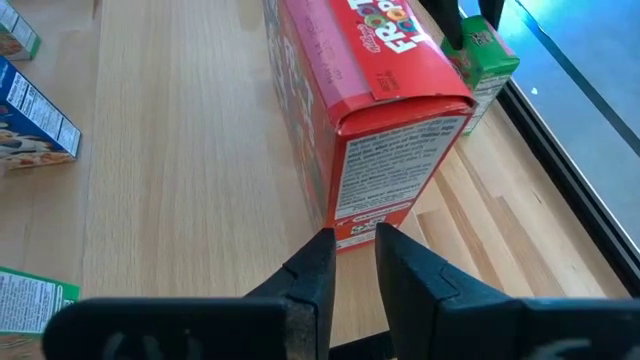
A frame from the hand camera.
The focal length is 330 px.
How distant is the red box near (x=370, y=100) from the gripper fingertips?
Approximately 1.8 inches.

